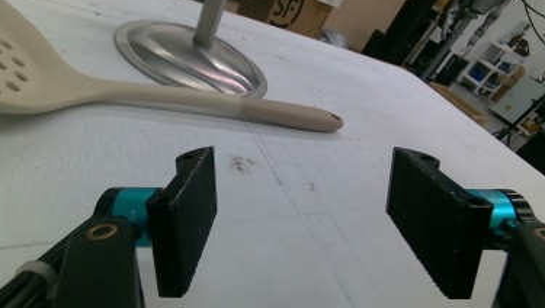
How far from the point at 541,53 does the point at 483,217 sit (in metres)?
5.45

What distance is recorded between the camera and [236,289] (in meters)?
0.15

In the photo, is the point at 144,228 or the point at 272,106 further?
the point at 272,106

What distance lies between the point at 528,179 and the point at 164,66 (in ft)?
1.86

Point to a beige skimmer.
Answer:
(9,77)

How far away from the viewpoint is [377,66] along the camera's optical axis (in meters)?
0.65

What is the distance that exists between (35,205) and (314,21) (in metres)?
2.10

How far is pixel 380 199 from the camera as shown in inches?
10.20

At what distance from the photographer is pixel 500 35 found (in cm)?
433.3

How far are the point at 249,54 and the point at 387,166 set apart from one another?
0.690ft

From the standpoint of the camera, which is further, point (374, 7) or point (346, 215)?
point (374, 7)

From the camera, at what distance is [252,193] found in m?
0.20

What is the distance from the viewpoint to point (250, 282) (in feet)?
0.50

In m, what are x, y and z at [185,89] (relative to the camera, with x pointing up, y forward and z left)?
(0.047, 0.229, 0.063)

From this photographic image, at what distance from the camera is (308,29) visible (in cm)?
204.0

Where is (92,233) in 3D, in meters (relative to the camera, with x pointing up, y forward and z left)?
(-0.016, 0.064, 0.037)

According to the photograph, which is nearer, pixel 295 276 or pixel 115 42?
pixel 295 276

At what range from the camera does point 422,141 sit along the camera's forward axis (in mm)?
416
